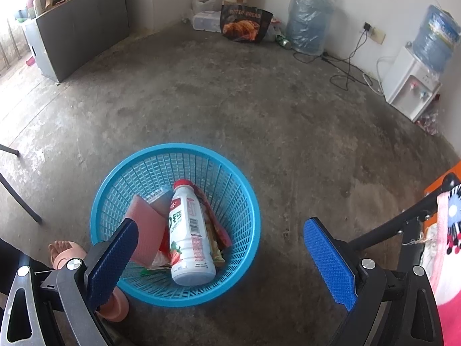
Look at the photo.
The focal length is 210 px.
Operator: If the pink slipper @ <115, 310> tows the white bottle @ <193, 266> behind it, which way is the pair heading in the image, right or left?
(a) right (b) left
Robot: b
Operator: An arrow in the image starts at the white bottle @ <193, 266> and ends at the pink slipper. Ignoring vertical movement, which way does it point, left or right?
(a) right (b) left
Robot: b
